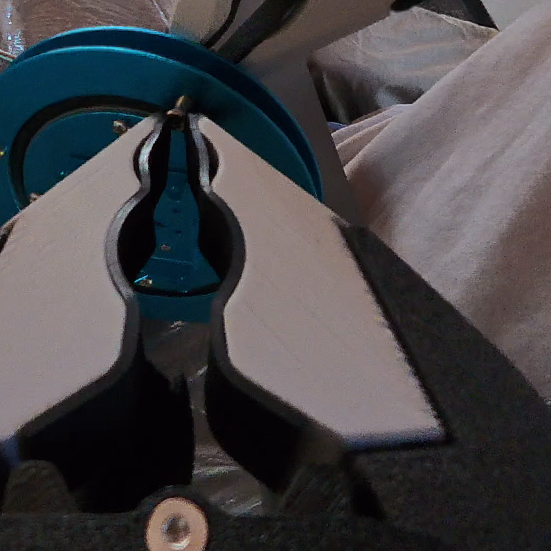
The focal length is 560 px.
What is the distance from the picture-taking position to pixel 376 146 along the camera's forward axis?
12.30 inches

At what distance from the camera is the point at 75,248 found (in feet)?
0.285

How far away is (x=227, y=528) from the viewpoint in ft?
0.187

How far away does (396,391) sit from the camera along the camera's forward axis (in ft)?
0.249

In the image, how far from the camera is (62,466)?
0.231ft

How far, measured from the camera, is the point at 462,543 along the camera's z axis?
64 millimetres

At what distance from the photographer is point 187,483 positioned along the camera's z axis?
0.709 ft

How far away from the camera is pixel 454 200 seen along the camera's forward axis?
26.7 cm

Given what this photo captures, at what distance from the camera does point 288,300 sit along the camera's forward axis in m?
0.085
